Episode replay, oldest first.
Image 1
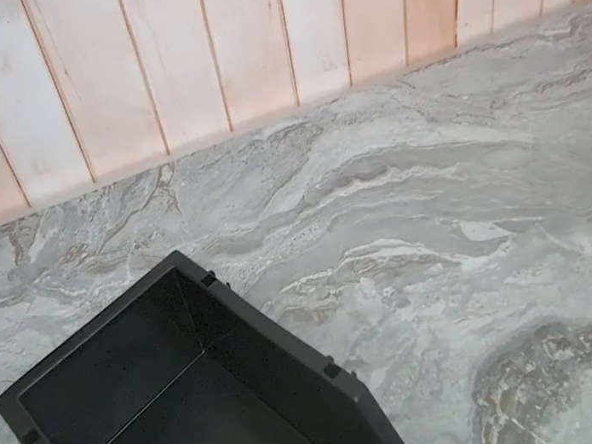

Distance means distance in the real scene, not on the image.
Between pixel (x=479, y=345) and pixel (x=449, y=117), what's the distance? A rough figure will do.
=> 23 cm
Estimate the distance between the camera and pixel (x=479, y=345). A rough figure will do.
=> 36 cm
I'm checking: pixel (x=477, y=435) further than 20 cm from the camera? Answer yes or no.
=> Yes
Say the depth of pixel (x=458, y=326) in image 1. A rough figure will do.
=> 37 cm
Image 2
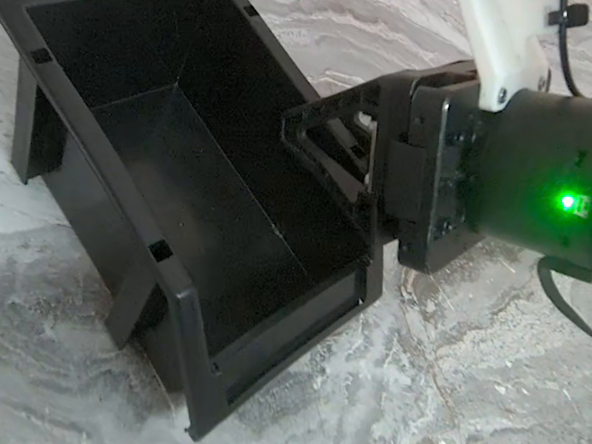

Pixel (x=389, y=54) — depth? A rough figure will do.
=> 46 cm
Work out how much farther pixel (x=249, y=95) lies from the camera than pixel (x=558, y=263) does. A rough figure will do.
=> 11 cm
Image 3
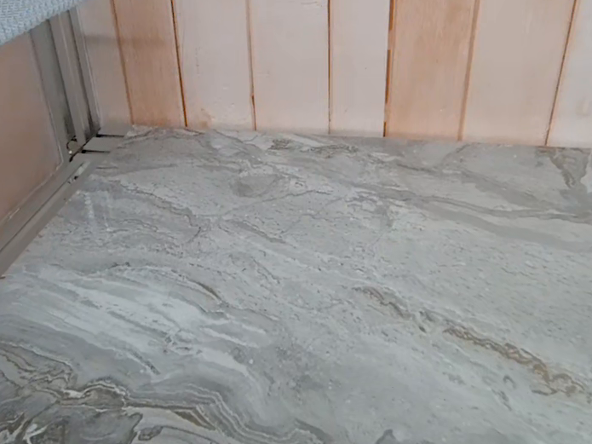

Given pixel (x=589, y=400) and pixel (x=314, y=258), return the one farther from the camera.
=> Pixel (x=314, y=258)
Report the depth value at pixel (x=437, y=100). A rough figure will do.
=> 48 cm
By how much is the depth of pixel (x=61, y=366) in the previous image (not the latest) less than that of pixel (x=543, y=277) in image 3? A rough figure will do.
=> 8 cm
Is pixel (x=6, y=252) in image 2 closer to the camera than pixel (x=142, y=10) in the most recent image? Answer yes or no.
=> Yes
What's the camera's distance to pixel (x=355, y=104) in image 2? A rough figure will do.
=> 23 cm
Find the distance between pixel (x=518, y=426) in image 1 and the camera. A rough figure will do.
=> 32 cm
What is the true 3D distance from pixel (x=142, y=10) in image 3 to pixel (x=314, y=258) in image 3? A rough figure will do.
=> 28 cm
